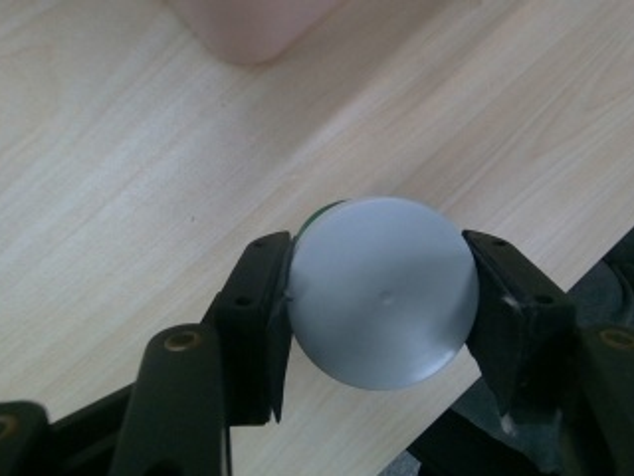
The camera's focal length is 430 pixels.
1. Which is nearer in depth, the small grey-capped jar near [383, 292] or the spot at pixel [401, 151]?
The small grey-capped jar near [383, 292]
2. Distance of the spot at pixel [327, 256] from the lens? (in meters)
0.079 m
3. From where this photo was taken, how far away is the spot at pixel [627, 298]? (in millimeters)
326 mm
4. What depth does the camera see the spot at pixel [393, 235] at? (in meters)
0.079 m
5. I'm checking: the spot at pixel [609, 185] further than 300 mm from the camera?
No
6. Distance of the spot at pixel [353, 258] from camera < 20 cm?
Yes
